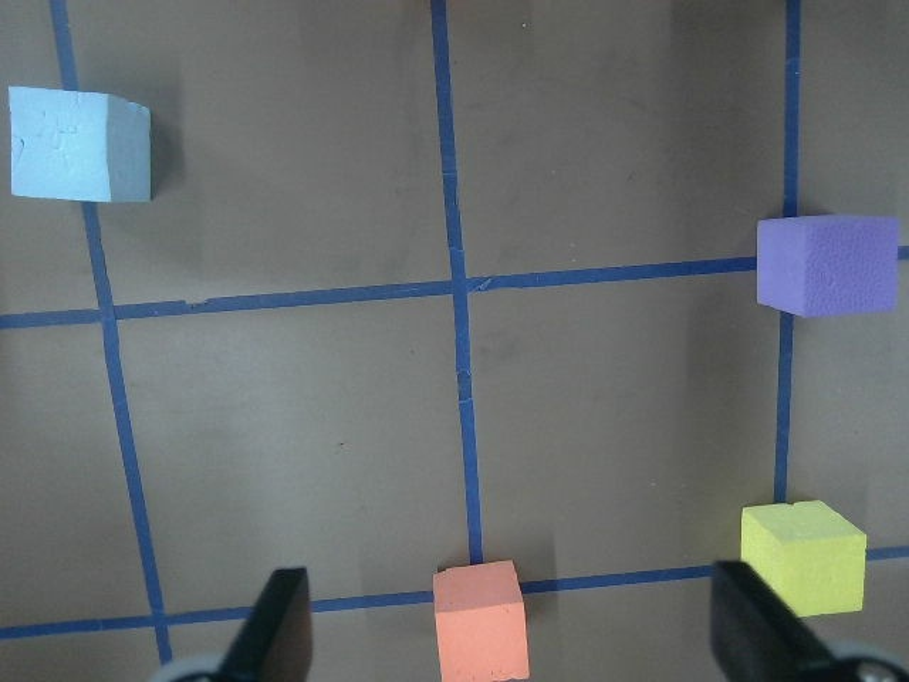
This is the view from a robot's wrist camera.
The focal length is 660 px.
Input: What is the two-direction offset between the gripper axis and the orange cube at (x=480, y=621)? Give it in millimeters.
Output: Aligning the claw with the orange cube at (x=480, y=621) in the tool frame takes 3 millimeters to the right and 163 millimeters down.
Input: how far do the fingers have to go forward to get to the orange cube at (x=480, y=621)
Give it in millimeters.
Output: Projected onto the approach axis, the distance from the fingertips to the orange cube at (x=480, y=621) comes to 270 millimeters.
